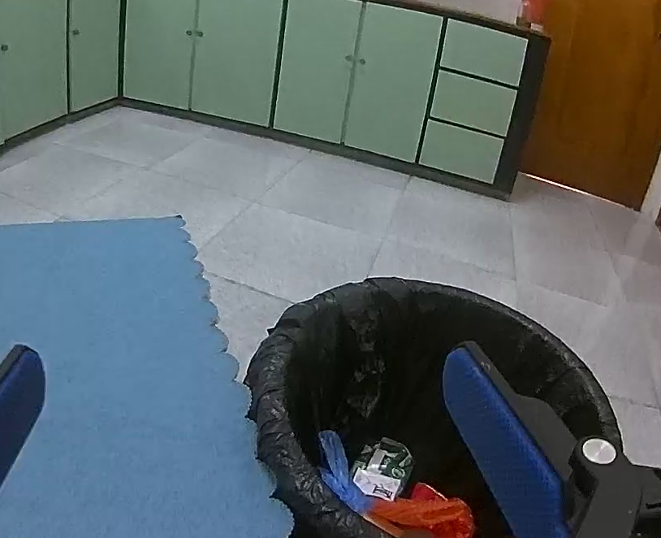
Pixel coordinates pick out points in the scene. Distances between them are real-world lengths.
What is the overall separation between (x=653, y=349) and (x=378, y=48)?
152.8 cm

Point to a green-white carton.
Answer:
(380, 469)

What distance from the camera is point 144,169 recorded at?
5.779 ft

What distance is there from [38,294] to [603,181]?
2.618 m

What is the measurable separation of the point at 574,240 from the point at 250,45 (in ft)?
5.285

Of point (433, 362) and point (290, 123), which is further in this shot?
point (290, 123)

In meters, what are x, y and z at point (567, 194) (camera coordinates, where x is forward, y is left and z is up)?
(2.311, -1.211, 0.335)

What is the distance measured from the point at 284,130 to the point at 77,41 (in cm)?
104.3

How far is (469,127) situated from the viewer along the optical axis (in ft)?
6.390

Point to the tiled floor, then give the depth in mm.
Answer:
(326, 213), 1706 mm

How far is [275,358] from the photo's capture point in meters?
0.416

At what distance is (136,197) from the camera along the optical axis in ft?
5.180

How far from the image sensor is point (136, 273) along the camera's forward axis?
0.465m

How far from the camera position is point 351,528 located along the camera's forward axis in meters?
0.297

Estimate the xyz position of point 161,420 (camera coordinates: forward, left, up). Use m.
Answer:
(0.334, 0.117, -0.112)

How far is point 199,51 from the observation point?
207.8cm

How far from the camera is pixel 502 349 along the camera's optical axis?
19.96 inches

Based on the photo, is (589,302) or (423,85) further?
(423,85)

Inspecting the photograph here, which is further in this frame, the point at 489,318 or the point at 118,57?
the point at 118,57

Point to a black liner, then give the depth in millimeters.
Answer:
(309, 367), 455 millimeters
